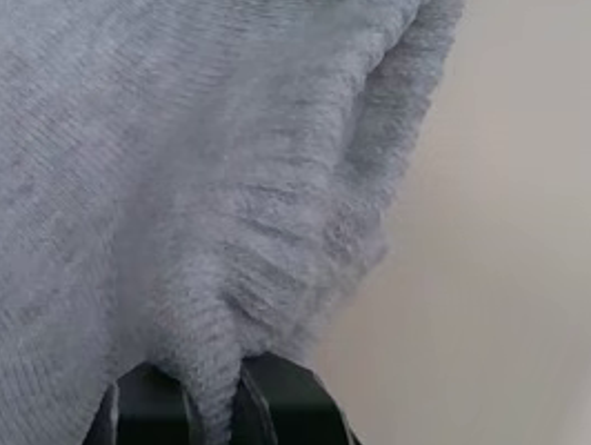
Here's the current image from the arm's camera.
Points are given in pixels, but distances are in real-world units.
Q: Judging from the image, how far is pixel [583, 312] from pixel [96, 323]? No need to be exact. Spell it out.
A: eight centimetres
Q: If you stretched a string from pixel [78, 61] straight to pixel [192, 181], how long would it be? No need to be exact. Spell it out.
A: four centimetres
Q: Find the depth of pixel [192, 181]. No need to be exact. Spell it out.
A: ten centimetres
